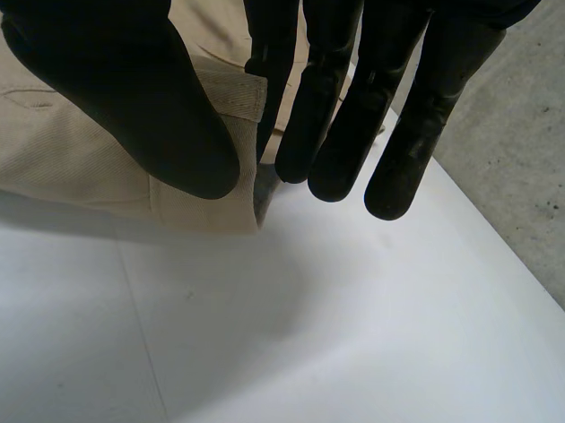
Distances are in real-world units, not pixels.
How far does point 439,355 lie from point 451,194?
0.337 m

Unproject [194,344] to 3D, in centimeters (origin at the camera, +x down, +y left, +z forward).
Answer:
(4.8, 3.2, 12.8)

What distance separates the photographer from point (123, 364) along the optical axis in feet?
0.361

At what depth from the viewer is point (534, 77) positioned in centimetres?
49.1

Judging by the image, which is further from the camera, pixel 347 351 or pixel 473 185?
pixel 473 185

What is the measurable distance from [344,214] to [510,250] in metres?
0.379

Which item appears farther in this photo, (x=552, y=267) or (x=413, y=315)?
(x=552, y=267)

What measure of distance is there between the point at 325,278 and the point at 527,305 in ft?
1.028

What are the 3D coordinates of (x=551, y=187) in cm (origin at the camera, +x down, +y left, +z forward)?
(-3.2, -36.5, 47.9)

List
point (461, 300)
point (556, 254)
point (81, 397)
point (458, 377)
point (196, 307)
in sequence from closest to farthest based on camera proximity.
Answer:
1. point (81, 397)
2. point (196, 307)
3. point (458, 377)
4. point (461, 300)
5. point (556, 254)

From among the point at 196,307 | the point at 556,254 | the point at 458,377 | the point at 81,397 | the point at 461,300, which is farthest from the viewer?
the point at 556,254

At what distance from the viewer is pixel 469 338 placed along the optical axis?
0.809 ft

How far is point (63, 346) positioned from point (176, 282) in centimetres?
4.4

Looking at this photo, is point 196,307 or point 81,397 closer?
point 81,397

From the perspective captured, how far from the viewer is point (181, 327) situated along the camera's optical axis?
5.08 inches

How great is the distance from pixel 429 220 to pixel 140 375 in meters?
0.312

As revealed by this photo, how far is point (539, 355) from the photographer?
30.9 cm

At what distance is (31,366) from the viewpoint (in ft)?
0.318

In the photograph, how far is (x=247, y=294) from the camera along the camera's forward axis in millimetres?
157

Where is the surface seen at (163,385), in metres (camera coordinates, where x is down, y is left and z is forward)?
(0.056, 0.038, 0.113)

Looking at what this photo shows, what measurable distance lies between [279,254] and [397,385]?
0.087 metres

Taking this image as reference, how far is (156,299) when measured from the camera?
0.130m

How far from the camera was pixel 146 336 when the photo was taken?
119 mm
